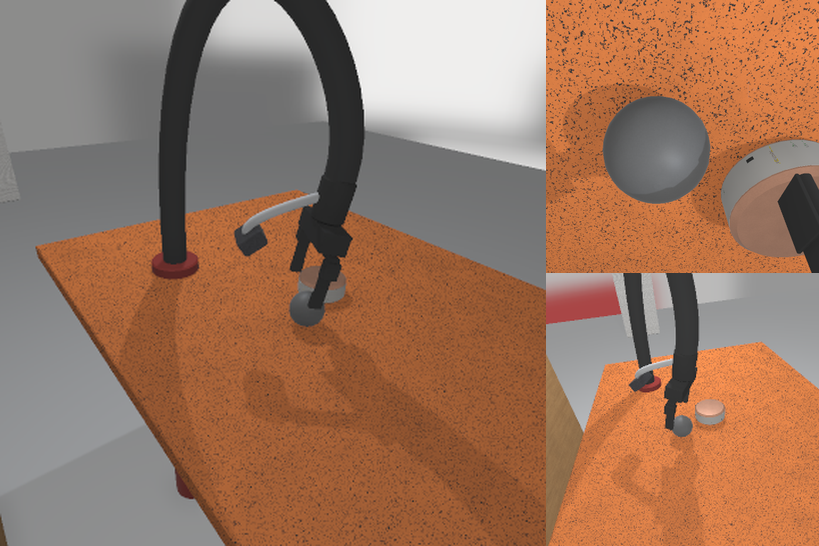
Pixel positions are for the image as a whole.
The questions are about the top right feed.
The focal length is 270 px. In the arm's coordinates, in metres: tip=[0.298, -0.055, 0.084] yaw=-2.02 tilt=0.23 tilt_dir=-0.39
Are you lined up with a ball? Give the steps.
Ball: pixel (656, 150)
Spot straight below the gripper: (653, 170)
Error right in the image: about 0.002 m
Error up in the image: about 0.008 m
Image right, in the arm's axes = (cos(yaw), sin(yaw)) = (cos(-2.02), sin(-2.02)) = (-0.434, -0.901)
Image up, in the arm's axes = (-sin(yaw), cos(yaw)) = (0.901, -0.434)
Move = error right * image right + error up * image up = 0.002 * (-0.434, -0.901) + 0.008 * (0.901, -0.434) = (0.006, -0.005) m
Goal = tip + move = (0.298, -0.055) + (0.006, -0.005) = (0.304, -0.060) m
Distance to move = sqrt(0.006^2 + (-0.005)^2) = 0.008 m
Lined up (within 0.02 m)? 0.008 < 0.02, so yes
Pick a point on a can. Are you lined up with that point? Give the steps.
Can: pixel (769, 180)
Spot straight below the gripper: (653, 170)
Error right in the image: about 0.066 m
Error up in the image: about -0.029 m
Image right, in the arm's axes = (cos(yaw), sin(yaw)) = (cos(-2.02), sin(-2.02)) = (-0.434, -0.901)
Image up, in the arm's axes = (-sin(yaw), cos(yaw)) = (0.901, -0.434)
Move = error right * image right + error up * image up = 0.066 * (-0.434, -0.901) + (-0.029) * (0.901, -0.434) = (-0.055, -0.047) m
Goal = tip + move = (0.298, -0.055) + (-0.055, -0.047) = (0.243, -0.102) m
Distance to move = sqrt((-0.055)^2 + (-0.047)^2) = 0.072 m
Lined up (within 0.02 m)? 0.072 >= 0.02, so no
